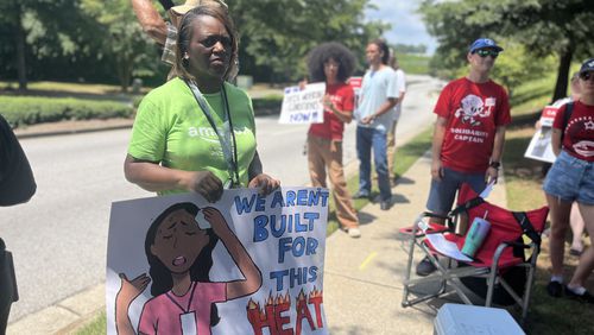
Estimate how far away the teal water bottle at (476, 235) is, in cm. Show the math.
Opposite edges: (484, 218), (465, 255)
Physical span ≈ 31.3 cm
Span in the image = √((484 - 465)² + (255 - 218)²) = 42 px
Focal length ≈ 480 px
Distance from the camera = focal length × physical span / span in the image = 480 × 31.3 / 42 = 357.7 cm
